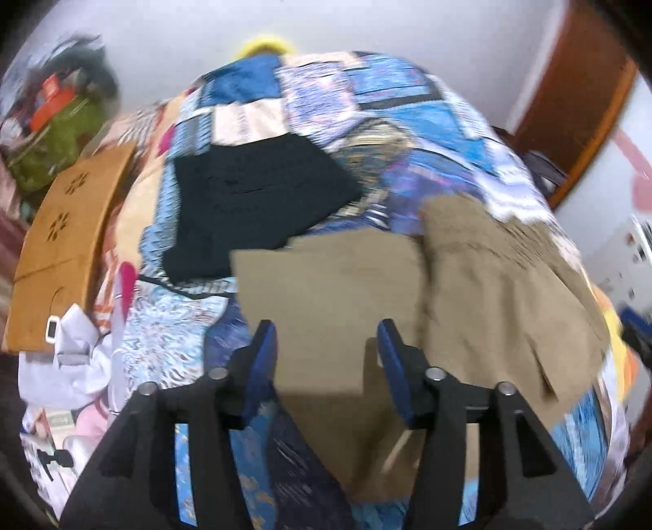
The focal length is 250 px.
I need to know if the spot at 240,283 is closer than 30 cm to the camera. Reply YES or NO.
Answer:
YES
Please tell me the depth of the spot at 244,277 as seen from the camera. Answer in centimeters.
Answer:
16.2 cm
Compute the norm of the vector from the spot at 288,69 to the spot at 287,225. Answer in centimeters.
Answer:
48.3 cm
